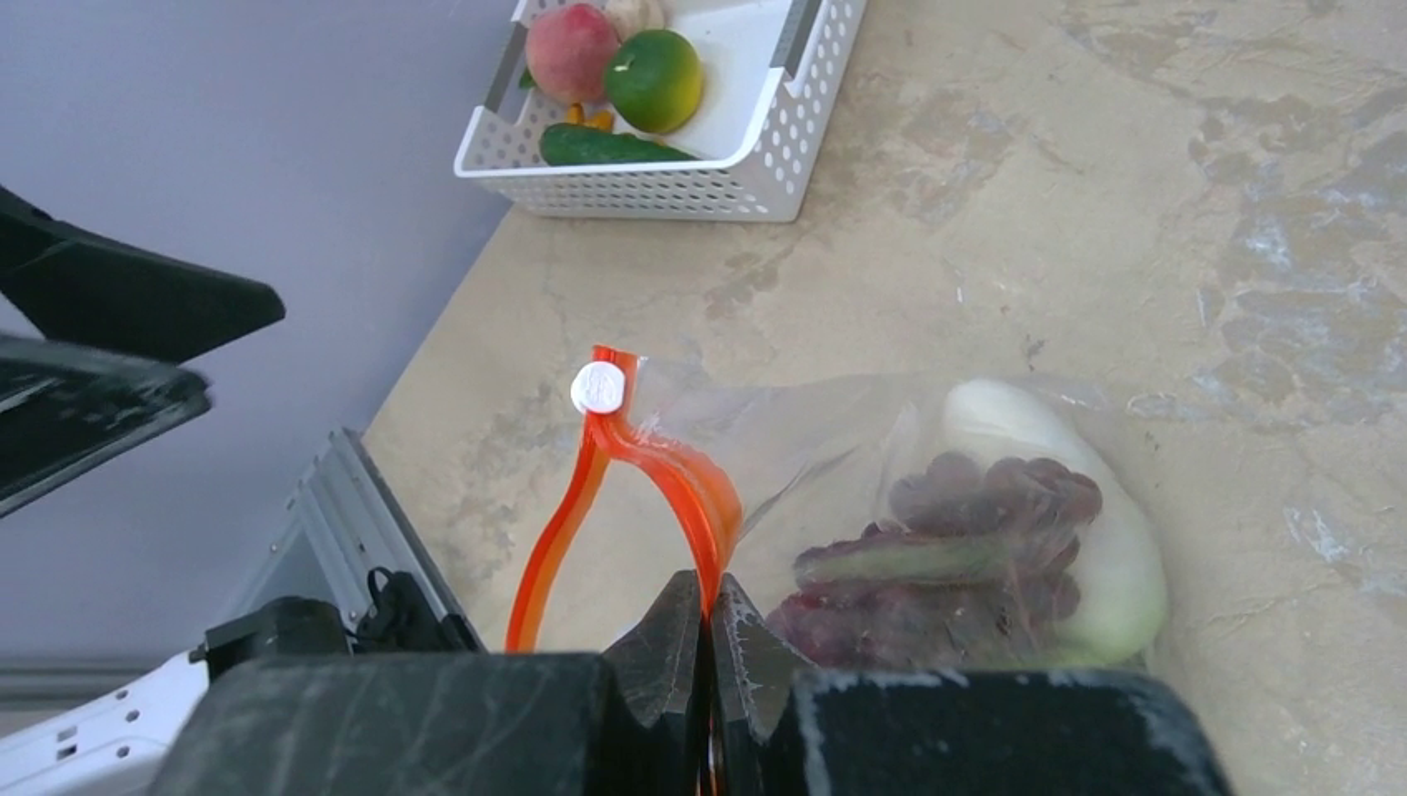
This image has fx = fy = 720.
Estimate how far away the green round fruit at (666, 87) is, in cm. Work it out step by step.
True size: about 7.0 cm
Opposite edges: (618, 52), (696, 109)
Size in pixels = sqrt((696 - 618)^2 + (109 - 52)^2) = 97 px
Depth = focal length * true size / size in pixels = 720 * 7.0 / 97 = 52.0 cm
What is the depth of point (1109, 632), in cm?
28.7
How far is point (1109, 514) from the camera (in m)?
0.307
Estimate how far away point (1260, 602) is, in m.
0.290
